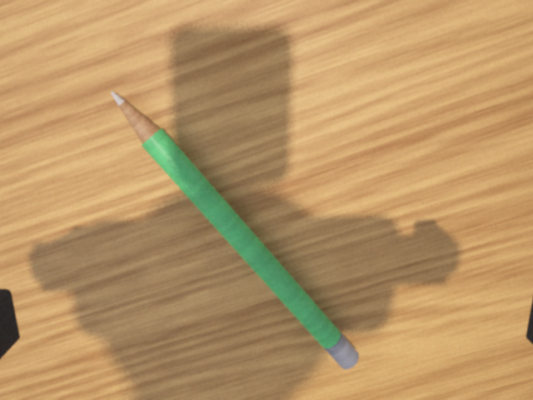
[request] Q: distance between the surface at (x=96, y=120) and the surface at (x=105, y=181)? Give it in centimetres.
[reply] 2.0 centimetres
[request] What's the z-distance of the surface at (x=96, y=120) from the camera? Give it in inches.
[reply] 5.3 inches
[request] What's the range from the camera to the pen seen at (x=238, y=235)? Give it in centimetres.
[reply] 14.0 centimetres
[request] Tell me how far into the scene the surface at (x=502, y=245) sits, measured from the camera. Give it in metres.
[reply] 0.155 metres
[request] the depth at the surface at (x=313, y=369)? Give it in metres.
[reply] 0.167 metres
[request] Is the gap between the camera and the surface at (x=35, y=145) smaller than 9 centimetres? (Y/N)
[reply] N
